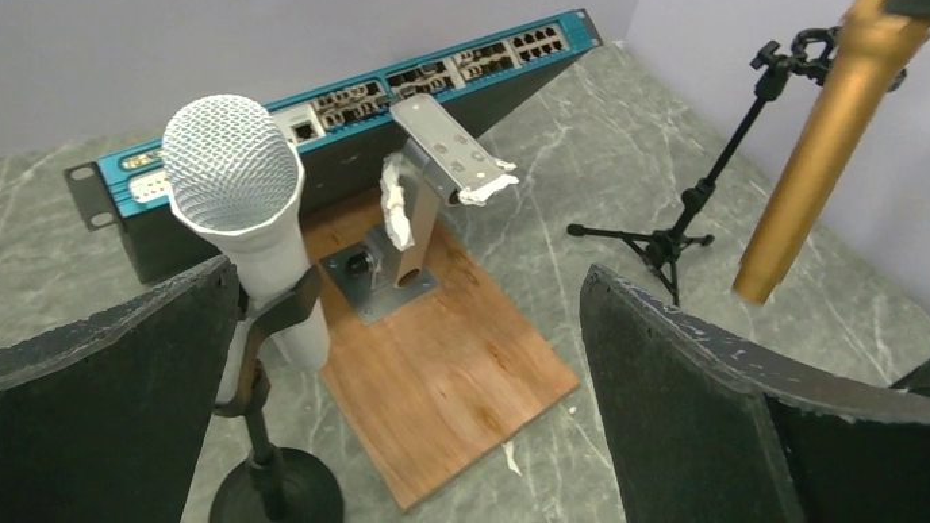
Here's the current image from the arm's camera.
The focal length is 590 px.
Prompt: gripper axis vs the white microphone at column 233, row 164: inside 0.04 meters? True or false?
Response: false

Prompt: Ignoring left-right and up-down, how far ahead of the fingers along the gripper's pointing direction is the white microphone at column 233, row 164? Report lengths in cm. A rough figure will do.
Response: roughly 5 centimeters

